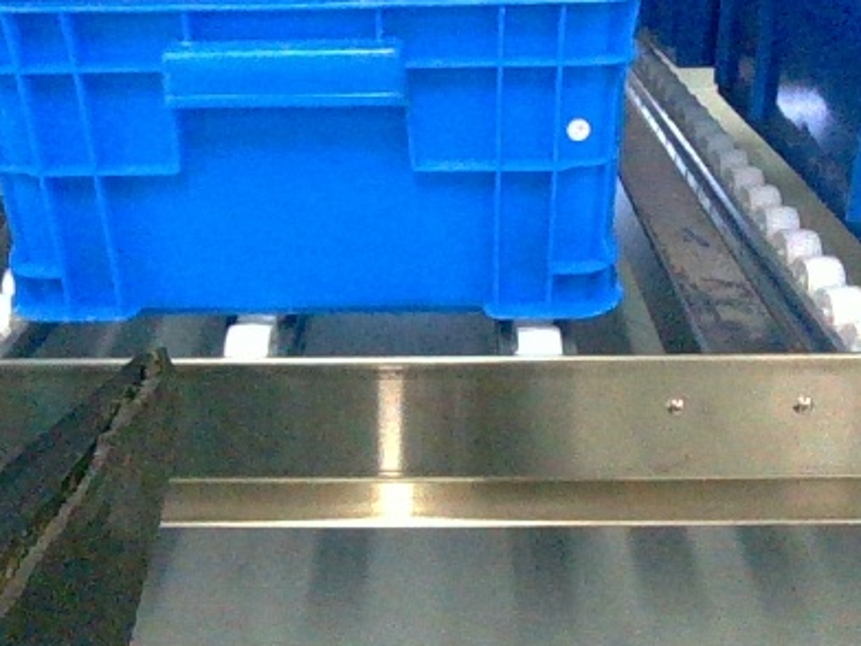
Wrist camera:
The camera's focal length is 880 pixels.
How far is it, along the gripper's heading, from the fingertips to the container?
28.6 centimeters
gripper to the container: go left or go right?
left
